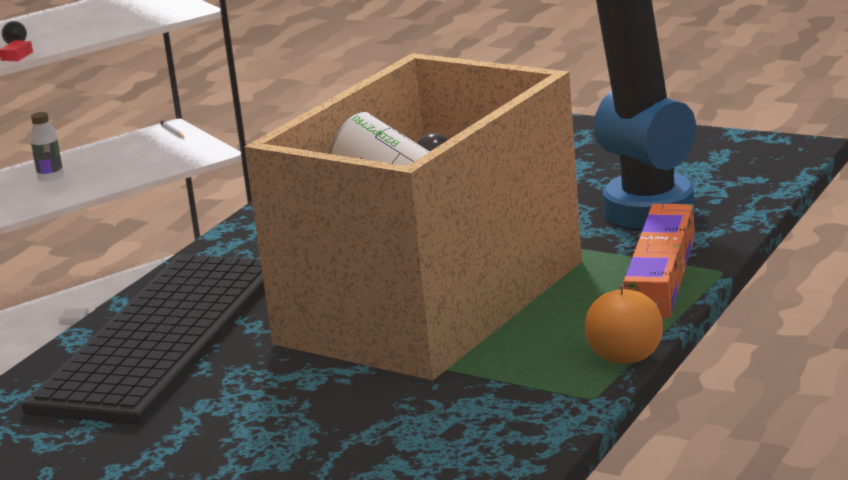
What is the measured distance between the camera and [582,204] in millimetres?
2255

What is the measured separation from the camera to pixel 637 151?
2.13 metres

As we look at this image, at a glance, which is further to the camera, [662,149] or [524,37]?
[524,37]

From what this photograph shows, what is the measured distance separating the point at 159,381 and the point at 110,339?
124mm

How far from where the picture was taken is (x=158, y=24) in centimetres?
333.4

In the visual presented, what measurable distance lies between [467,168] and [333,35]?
3.23 meters

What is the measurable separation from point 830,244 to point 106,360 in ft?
6.36

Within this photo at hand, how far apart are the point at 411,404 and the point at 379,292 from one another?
116 mm

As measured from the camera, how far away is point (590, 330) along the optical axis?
185.7 centimetres

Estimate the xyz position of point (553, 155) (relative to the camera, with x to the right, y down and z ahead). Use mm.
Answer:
(136, -89, 2017)

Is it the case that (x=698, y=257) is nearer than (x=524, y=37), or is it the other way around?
(x=698, y=257)

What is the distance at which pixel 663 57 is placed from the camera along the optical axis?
15.223ft

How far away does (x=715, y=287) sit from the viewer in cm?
201.6

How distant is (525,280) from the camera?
200.7 centimetres

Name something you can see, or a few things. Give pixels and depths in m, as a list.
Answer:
- keyboard (151, 341): 1.987 m

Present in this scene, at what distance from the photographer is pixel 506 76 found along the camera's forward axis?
2.05 meters

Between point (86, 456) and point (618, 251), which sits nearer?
point (86, 456)

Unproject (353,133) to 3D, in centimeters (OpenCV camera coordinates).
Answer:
(-7.1, -10.7, 192.7)
